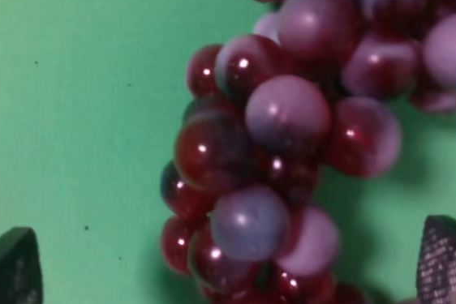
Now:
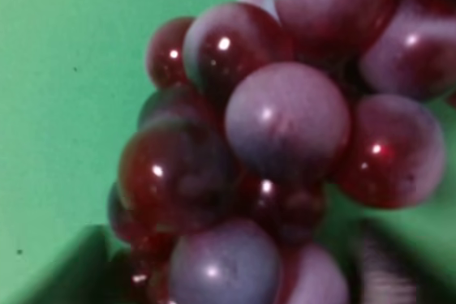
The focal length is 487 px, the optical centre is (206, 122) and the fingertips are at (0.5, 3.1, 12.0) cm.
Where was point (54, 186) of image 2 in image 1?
[113, 175]
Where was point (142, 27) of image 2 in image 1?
[181, 54]
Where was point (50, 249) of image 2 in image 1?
[110, 224]
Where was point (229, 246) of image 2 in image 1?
[252, 200]
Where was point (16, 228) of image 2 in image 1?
[83, 208]
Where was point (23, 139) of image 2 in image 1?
[89, 138]
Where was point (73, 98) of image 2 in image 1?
[127, 108]
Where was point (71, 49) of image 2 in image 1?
[125, 69]
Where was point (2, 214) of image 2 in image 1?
[72, 197]
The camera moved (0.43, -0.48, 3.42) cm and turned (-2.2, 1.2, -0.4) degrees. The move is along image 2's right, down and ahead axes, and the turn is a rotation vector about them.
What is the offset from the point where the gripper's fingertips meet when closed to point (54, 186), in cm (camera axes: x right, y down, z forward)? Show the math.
In image 1: (113, 175)
Lens distortion: small
Without the rotation = (113, 175) rotated by (2.2, -1.2, 0.4) degrees = (102, 156)
Disparity in x = 102 − 54 = 48 px
Pixels from centre = 102 − 206 = -104 px
Depth = (focal length × move right − pixels from centre × move ahead) / disparity = (487 × 0.43 − (-104) × 3.42) / 48 = (209.41 − (-355.68)) / 48 = 565.09 / 48 = 11.8 cm
Right of the camera = (x − centre x) × depth / focal length = (54 − 206) × 11.8 / 487 = -3.7 cm
Down from the camera = (y − centre y) × depth / focal length = (186 − 122) × 11.8 / 487 = 1.6 cm
Offset = (right, down, depth) − fingertips = (-3.7, 1.6, 11.8) − (0.5, 3.1, 12.0) = (-4.2, -1.5, -0.2) cm
Is that point where the fingertips would close? maybe
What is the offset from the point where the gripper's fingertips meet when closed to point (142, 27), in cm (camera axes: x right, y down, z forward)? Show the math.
In image 1: (181, 54)
Lens distortion: small
Without the rotation = (181, 54) rotated by (2.2, -1.2, 0.4) degrees = (171, 35)
Disparity in x = 171 − 142 = 29 px
Pixels from centre = 171 − 206 = -35 px
Depth = (focal length × move right − pixels from centre × move ahead) / disparity = (487 × 0.43 − (-35) × 3.42) / 29 = (209.41 − (-119.7)) / 29 = 329.11 / 29 = 11.3 cm
Right of the camera = (x − centre x) × depth / focal length = (142 − 206) × 11.3 / 487 = -1.5 cm
Down from the camera = (y − centre y) × depth / focal length = (27 − 122) × 11.3 / 487 = -2.2 cm
Offset = (right, down, depth) − fingertips = (-1.5, -2.2, 11.3) − (0.5, 3.1, 12.0) = (-2.0, -5.3, -0.7) cm
Is that point where the fingertips would close? no
